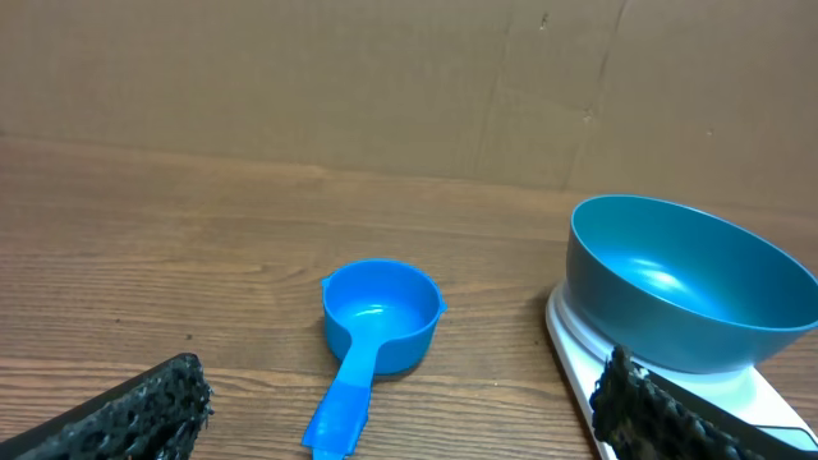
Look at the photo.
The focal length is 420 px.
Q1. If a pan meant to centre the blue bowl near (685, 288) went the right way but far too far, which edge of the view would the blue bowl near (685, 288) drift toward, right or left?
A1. left

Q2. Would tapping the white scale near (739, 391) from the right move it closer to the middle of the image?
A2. yes

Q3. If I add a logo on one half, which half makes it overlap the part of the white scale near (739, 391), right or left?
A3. right

